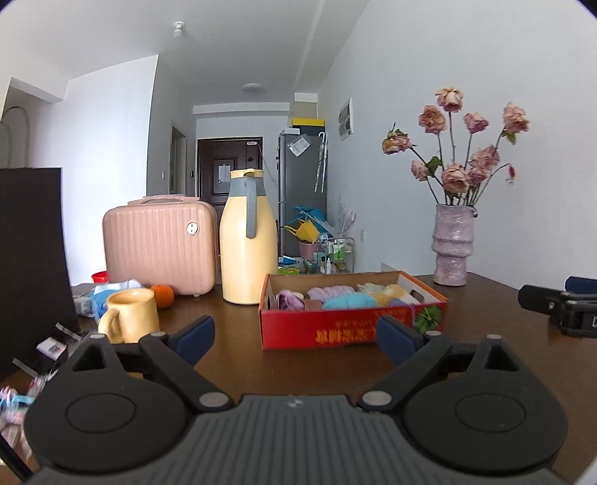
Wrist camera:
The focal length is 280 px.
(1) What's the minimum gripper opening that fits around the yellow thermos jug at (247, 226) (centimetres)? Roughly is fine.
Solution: 13 centimetres, roughly.
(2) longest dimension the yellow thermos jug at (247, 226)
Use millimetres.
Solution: It measures roughly 301 millimetres.
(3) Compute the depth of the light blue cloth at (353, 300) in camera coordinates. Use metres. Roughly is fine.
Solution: It's 0.46 metres away.
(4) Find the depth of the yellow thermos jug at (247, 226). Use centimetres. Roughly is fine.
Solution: About 57 centimetres from the camera.
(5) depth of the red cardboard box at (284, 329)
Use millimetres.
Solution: About 414 millimetres.
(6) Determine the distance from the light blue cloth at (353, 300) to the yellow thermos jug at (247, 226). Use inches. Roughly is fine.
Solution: Around 10 inches, point to point.
